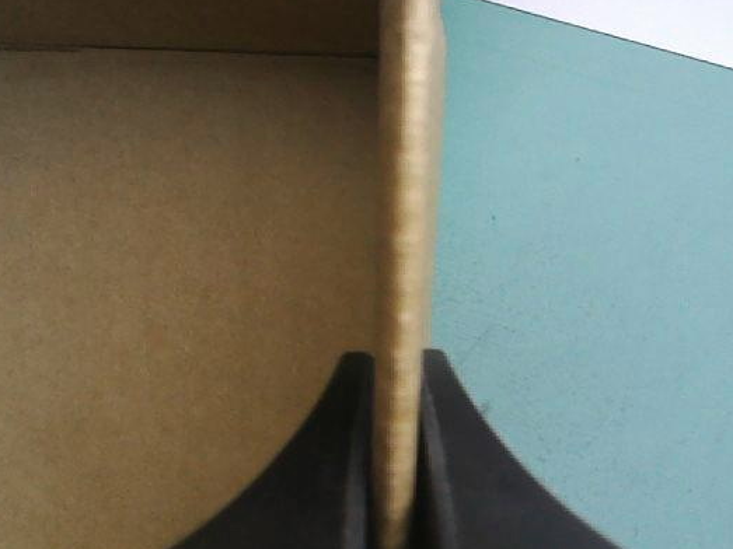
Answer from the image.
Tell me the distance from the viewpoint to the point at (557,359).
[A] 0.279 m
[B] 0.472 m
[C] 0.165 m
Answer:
[B]
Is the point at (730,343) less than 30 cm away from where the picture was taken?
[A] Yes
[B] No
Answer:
[B]
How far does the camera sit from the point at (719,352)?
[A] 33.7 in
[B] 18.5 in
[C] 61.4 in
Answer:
[B]
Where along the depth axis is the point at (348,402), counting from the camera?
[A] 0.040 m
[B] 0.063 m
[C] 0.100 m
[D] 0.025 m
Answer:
[C]
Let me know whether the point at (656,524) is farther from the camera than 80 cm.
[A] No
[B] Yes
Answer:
[A]
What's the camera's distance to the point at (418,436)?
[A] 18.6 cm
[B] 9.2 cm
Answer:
[B]
